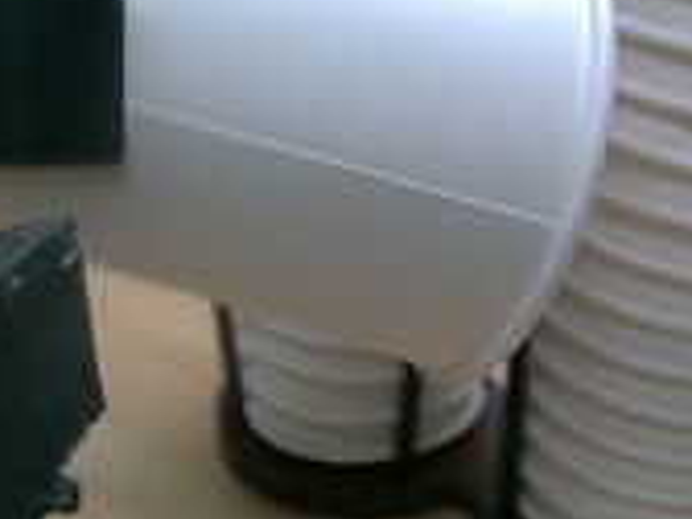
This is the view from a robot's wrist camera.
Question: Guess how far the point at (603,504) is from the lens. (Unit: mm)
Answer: Roughly 252 mm from the viewpoint.

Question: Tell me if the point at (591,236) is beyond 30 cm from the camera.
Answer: No

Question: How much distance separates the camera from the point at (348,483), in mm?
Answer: Somewhere near 296 mm.

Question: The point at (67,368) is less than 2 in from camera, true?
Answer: No

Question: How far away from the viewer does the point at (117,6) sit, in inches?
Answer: The point at (117,6) sits about 4.8 in away.

